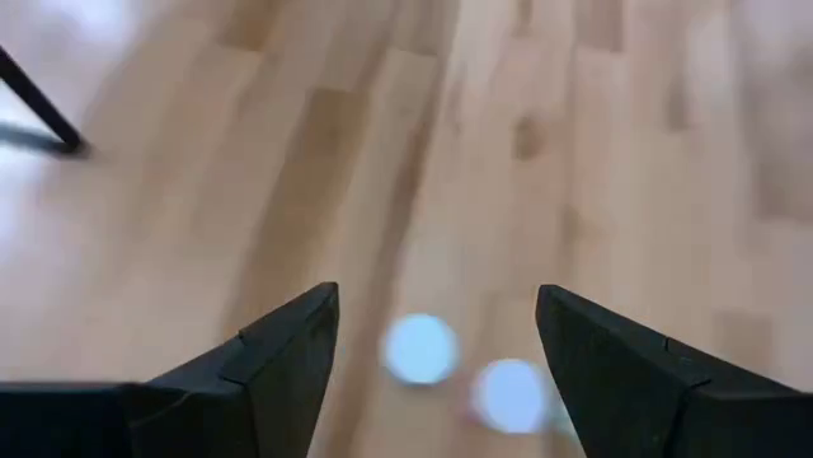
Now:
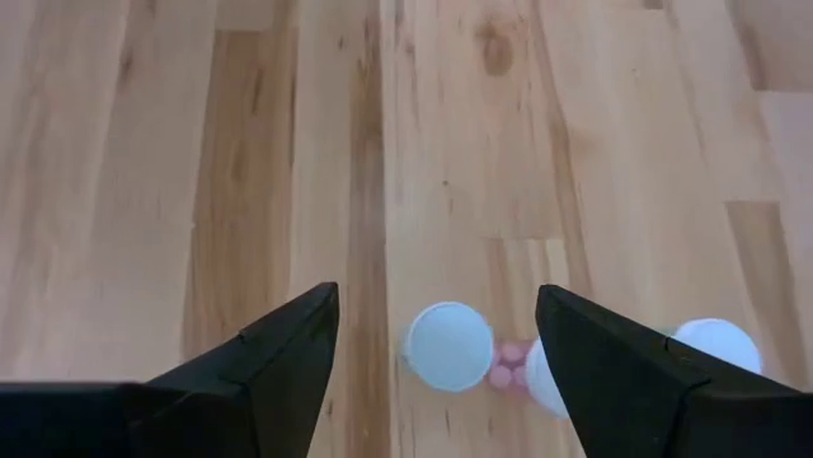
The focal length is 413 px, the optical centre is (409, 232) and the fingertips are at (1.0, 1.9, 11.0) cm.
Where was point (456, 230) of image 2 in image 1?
[461, 283]
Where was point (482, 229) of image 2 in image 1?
[484, 287]
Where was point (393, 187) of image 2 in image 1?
[415, 238]
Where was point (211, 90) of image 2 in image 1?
[294, 132]
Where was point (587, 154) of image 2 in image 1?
[590, 241]
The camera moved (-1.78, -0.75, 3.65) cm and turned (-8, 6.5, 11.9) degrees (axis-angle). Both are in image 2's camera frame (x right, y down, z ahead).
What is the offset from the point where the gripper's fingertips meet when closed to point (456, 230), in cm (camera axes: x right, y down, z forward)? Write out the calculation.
Match in image 1: (461, 283)
Lens distortion: small
Corrected for the turn = (461, 283) rotated by (8, -6.5, -11.9) degrees = (417, 218)
Shift in x = 417 − 456 = -39 px
Pixels from centre = 417 − 409 = 8 px
Depth = (focal length × move right − pixels from centre × move ahead) ÷ shift = (413 × (-1.78) − 8 × 3.65) ÷ (-39) = (-735.14 − 29.2) ÷ (-39) = -764.34 ÷ (-39) = 19.6 cm
Right of the camera = (x − centre x) × depth ÷ focal length = (456 − 409) × 19.6 ÷ 413 = 2.2 cm
Down from the camera = (y − centre y) × depth ÷ focal length = (230 − 232) × 19.6 ÷ 413 = -0.1 cm
Offset = (right, down, depth) − fingertips = (2.2, -0.1, 19.6) − (1.0, 1.9, 11.0) = (1.2, -2.0, 8.6) cm
Would the fingertips close on that exact spot? no
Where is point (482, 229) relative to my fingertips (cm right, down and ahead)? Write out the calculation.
Match in image 1: (484, 287)
Lens distortion: small
Corrected for the turn = (484, 287) rotated by (8, -6.5, -11.9) degrees = (440, 218)
Shift in x = 440 − 482 = -42 px
Pixels from centre = 440 − 409 = 31 px
Depth = (focal length × move right − pixels from centre × move ahead) ÷ shift = (413 × (-1.78) − 31 × 3.65) ÷ (-42) = (-735.14 − 113.15) ÷ (-42) = -848.29 ÷ (-42) = 20.2 cm
Right of the camera = (x − centre x) × depth ÷ focal length = (482 − 409) × 20.2 ÷ 413 = 3.6 cm
Down from the camera = (y − centre y) × depth ÷ focal length = (229 − 232) × 20.2 ÷ 413 = -0.1 cm
Offset = (right, down, depth) − fingertips = (3.6, -0.1, 20.2) − (1.0, 1.9, 11.0) = (2.6, -2.0, 9.2) cm
Would the fingertips close on that exact spot? no
